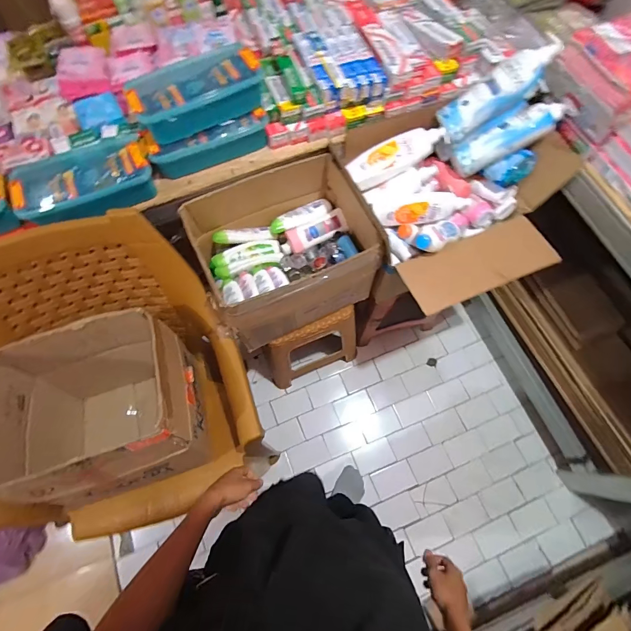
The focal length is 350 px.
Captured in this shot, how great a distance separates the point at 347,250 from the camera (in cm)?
85.5

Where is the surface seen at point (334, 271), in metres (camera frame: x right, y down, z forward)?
(0.041, -0.095, 0.757)

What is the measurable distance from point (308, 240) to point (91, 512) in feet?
2.796

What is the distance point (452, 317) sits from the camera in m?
1.447

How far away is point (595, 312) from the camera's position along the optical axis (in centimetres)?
105.9

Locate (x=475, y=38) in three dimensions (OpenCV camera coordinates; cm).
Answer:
(36.1, -62.5, 79.1)

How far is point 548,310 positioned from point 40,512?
4.883 ft

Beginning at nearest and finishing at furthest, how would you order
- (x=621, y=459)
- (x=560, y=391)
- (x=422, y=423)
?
(x=621, y=459)
(x=560, y=391)
(x=422, y=423)

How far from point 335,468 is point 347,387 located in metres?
0.304

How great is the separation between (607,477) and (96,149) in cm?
165.5

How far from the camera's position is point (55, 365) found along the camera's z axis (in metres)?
0.870

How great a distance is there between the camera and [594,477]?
1.137m

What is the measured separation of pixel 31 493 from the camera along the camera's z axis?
674mm

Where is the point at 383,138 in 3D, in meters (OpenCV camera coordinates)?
(0.163, -0.421, 0.836)

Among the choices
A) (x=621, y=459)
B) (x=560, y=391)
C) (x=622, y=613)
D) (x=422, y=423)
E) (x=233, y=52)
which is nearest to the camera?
(x=233, y=52)

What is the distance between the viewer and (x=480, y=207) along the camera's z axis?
88.7 cm

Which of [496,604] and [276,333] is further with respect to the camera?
[496,604]

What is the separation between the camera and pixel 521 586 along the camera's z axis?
45.63 inches

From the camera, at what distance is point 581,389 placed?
3.495 feet

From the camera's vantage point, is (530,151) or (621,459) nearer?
(530,151)

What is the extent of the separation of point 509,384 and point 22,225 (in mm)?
1553

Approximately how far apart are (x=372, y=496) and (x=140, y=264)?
3.534ft

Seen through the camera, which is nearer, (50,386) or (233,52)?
(233,52)
